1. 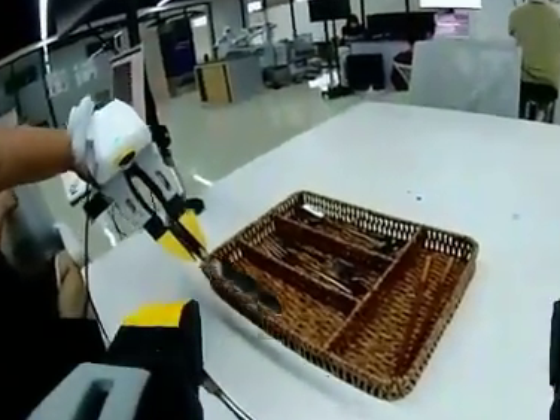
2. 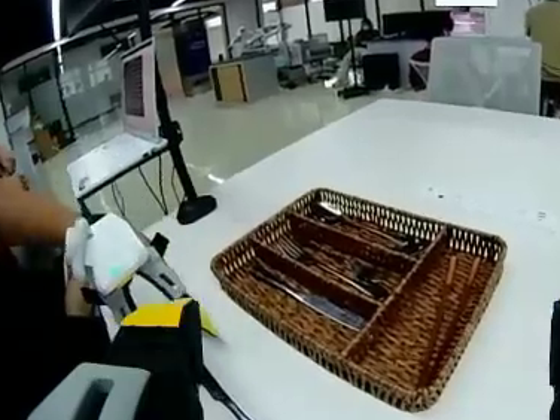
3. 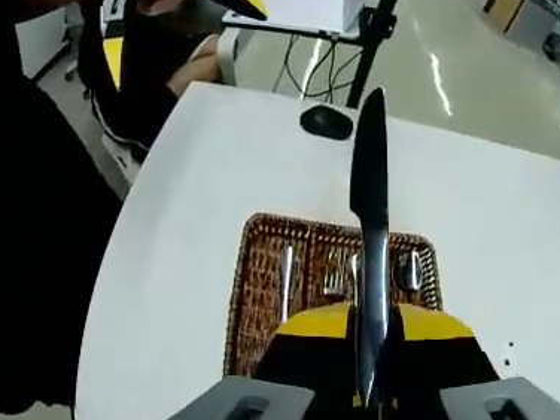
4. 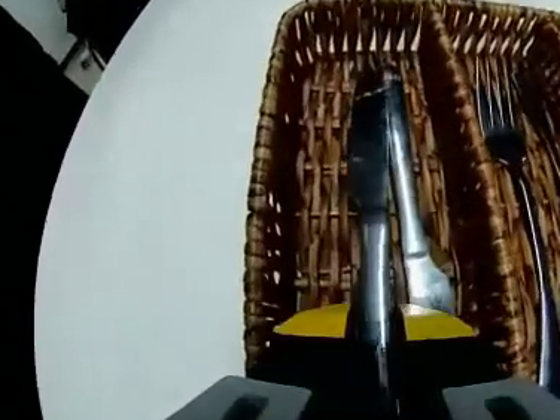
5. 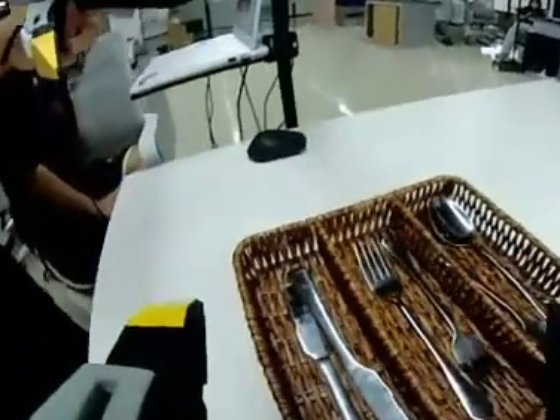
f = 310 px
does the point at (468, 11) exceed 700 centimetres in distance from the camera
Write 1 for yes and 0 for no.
0
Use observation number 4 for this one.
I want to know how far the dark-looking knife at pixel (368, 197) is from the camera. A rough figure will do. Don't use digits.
Thirteen centimetres.
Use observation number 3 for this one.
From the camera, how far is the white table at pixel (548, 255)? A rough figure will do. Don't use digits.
Forty-four centimetres.
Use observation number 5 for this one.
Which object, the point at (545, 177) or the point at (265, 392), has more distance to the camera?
The point at (545, 177).
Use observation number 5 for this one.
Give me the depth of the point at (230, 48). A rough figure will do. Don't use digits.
Fifty-eight centimetres.
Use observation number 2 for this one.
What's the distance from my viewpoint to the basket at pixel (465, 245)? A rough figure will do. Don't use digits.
Thirty-nine centimetres.
